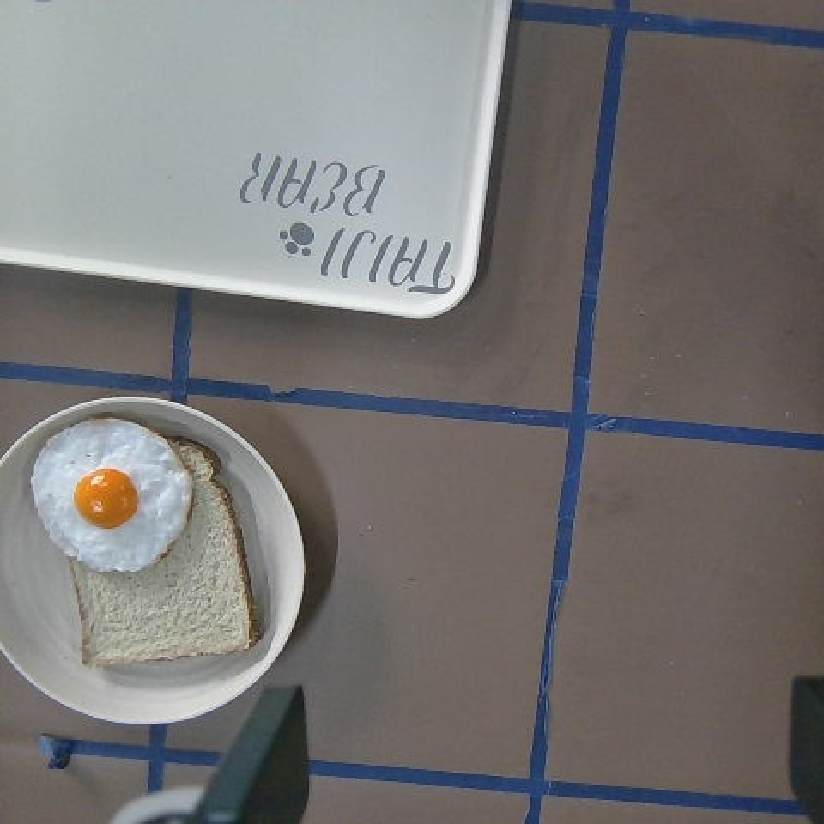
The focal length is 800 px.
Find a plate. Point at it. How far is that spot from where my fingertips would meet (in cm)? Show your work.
Where the fingertips would meet: pixel (542, 699), depth ≈ 16.0 cm
Plate: pixel (21, 574), depth ≈ 48.3 cm
Forward = object depth - fingertip depth = 48.3 - 16.0 = 32.3 cm
Right of the fingertips ≈ -29.2 cm
Down from the fingertips ≈ 4.1 cm
Total distance = √(forward² + right² + down²) = √(32.3² + (-29.2)² + 4.1²) = 43.7 cm
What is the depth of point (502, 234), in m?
0.48
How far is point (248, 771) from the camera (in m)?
0.12
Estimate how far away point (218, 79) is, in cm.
46.7
